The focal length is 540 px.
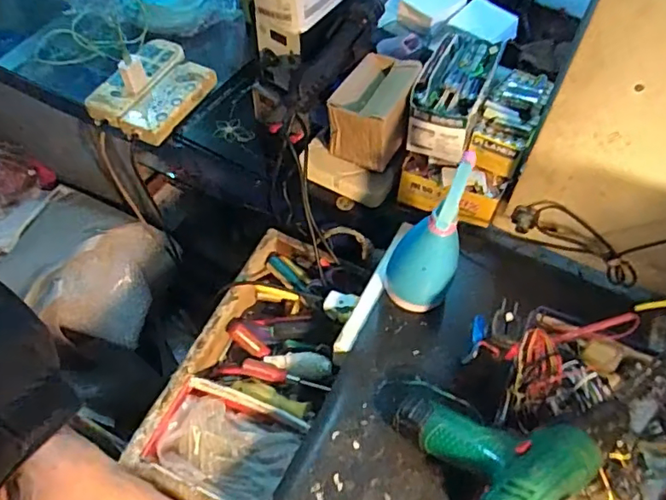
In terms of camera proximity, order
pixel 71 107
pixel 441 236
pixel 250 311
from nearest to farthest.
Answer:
pixel 441 236 → pixel 250 311 → pixel 71 107

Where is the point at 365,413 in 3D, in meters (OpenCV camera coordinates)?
(0.037, 0.188, 0.623)

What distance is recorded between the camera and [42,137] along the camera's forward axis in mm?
1167

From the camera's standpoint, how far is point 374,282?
2.337 ft

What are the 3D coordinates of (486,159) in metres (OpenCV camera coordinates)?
(0.211, -0.125, 0.745)

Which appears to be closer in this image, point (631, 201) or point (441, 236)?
point (441, 236)

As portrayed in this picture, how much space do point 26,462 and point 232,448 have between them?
0.41m

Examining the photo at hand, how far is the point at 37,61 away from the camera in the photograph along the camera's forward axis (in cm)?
101.8

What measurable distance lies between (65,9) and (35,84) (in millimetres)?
170

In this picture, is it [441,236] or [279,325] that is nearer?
[441,236]

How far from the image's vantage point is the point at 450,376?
0.65 metres

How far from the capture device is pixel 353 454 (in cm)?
59.4

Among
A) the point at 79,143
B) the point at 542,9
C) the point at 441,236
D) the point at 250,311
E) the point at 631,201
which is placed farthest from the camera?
the point at 542,9

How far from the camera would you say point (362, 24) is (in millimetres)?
734

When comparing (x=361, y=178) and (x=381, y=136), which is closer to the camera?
(x=381, y=136)

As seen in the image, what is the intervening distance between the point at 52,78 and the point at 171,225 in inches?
15.73

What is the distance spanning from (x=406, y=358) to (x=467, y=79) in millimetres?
377

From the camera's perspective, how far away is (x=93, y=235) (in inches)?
39.41

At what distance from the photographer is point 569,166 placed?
0.67 m

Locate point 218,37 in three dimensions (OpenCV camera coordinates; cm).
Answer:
(-22.3, -41.3, 105.3)

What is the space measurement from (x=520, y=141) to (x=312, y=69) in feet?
0.96

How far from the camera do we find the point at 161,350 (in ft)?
4.26

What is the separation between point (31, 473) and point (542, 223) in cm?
65.2
